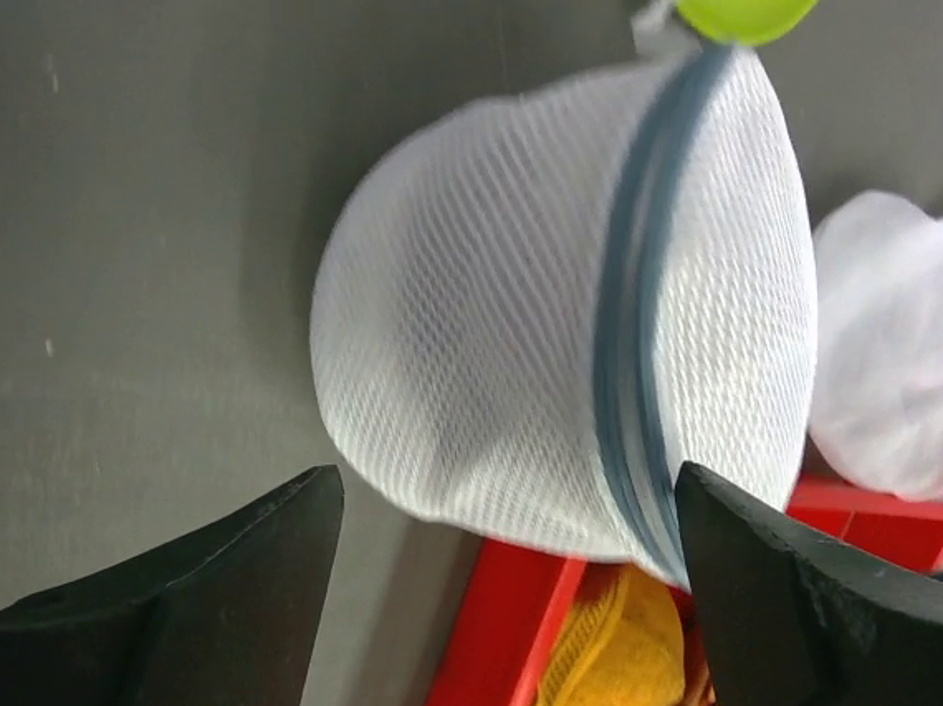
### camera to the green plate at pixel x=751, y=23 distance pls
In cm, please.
~31 cm

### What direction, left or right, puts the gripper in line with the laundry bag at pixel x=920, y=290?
Right

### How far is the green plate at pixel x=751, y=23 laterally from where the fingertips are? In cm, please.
12 cm to the right

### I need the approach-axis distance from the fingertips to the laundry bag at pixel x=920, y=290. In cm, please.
~21 cm

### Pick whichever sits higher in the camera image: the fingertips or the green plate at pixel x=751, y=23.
The green plate at pixel x=751, y=23

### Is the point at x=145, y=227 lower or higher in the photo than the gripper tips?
Higher

